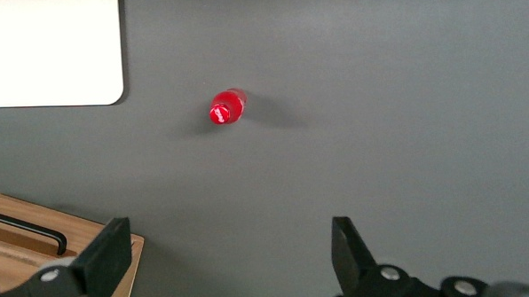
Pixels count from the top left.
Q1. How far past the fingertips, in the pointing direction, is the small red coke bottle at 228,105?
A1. I'd say 33.2 centimetres.

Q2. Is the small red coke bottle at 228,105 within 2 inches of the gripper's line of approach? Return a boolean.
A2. true

